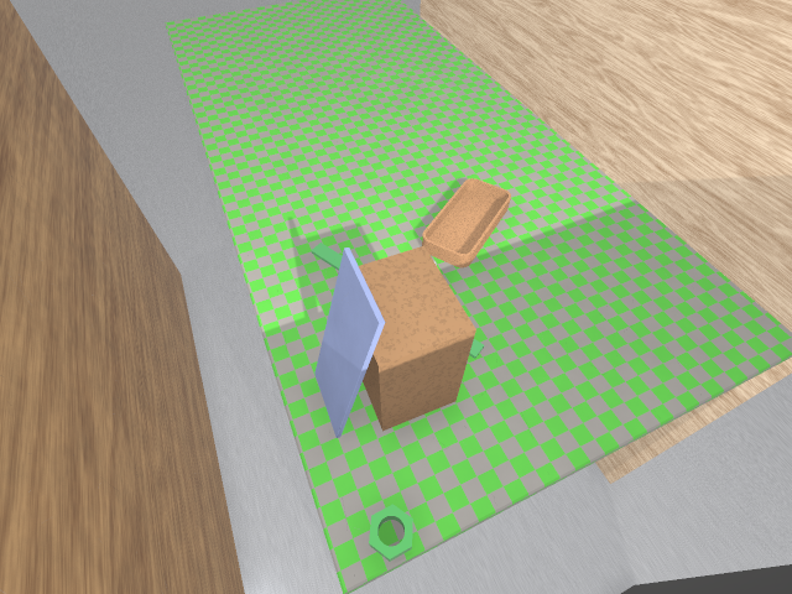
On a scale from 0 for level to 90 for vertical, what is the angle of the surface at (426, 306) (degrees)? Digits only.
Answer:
0
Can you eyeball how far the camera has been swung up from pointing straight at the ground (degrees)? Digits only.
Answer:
37
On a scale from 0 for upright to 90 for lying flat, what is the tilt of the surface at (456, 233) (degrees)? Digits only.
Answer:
90
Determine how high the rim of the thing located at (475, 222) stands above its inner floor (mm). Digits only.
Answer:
20
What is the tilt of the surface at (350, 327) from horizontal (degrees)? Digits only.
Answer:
74
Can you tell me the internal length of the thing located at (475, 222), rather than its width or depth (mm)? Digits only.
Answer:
153
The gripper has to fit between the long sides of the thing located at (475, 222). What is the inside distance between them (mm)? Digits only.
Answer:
69
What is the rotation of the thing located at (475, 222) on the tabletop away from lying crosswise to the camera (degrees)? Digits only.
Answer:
58
